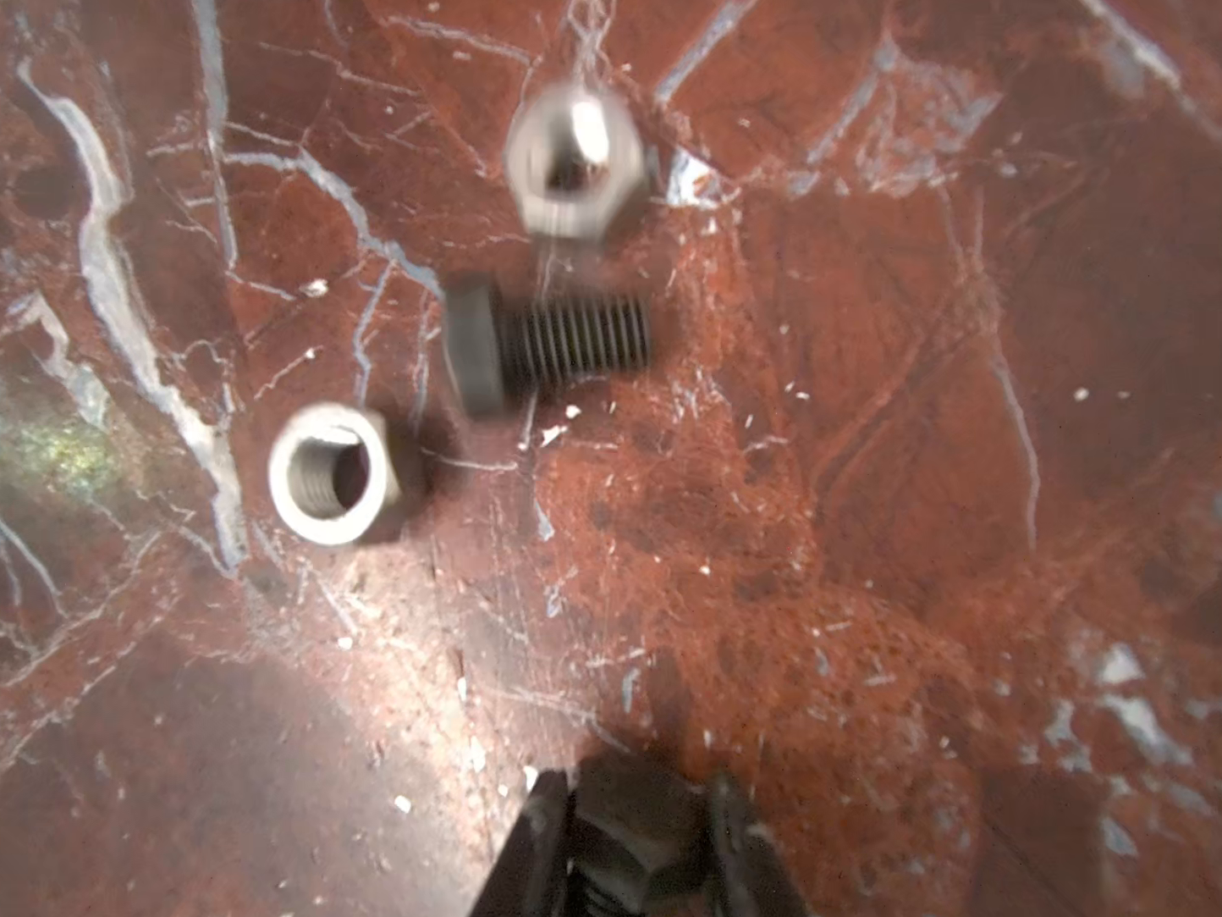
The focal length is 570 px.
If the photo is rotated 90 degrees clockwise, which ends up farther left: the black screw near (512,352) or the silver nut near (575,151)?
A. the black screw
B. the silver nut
A. the black screw
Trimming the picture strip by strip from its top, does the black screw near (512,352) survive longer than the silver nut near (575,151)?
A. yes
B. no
A. yes
